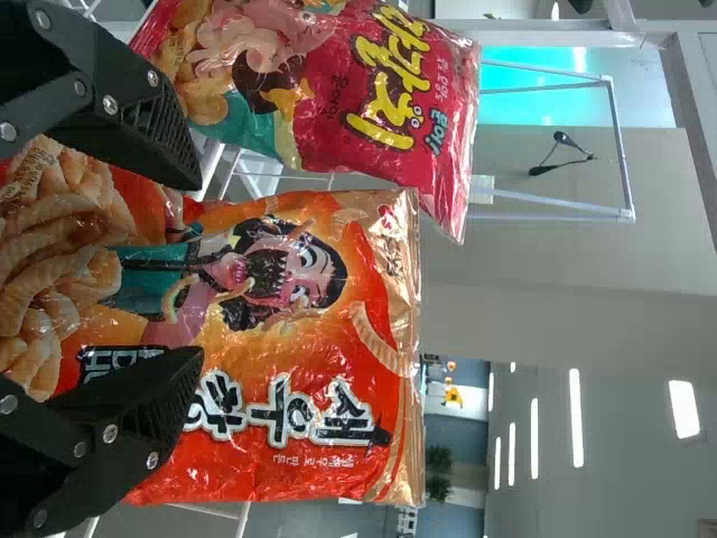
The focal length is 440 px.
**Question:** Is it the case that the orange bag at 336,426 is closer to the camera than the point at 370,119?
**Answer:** Yes

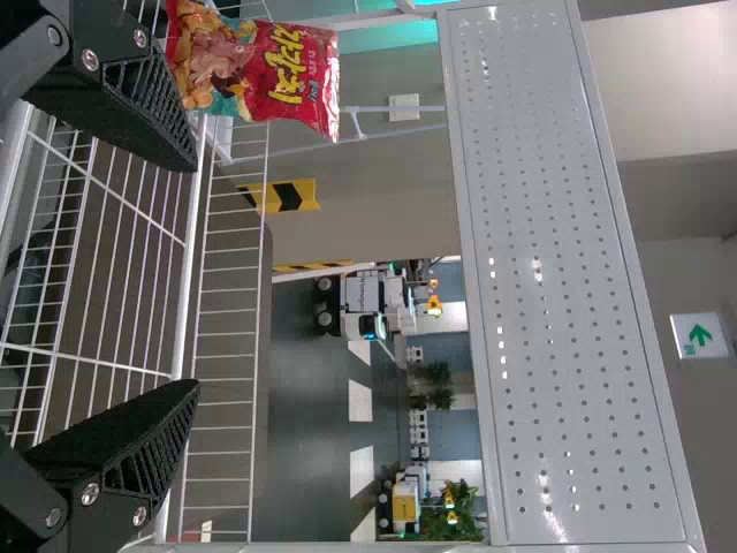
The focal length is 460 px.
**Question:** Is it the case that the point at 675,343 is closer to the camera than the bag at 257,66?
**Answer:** No

